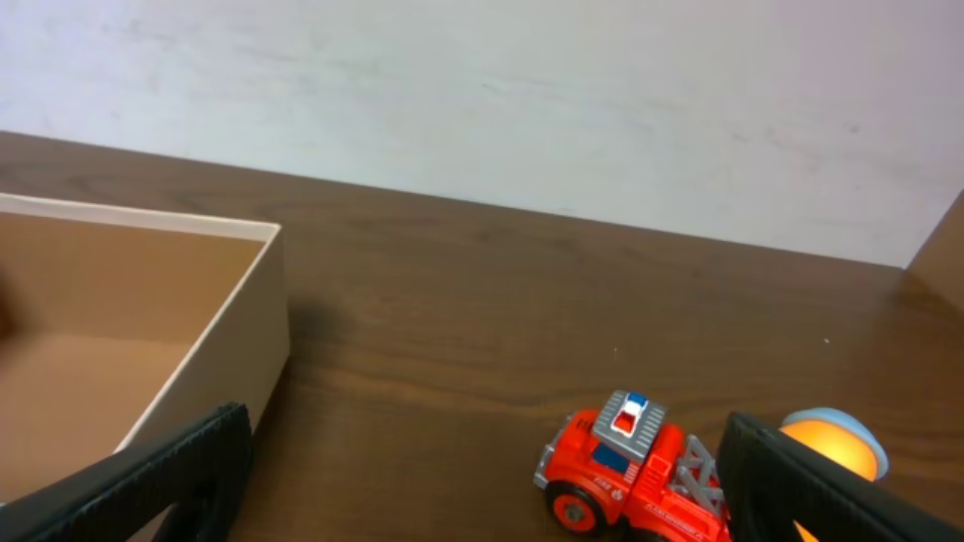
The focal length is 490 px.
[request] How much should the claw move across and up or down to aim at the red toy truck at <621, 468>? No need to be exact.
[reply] 3 inches right, then 4 inches down.
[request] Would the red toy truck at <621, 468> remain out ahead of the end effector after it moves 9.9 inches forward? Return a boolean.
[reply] False
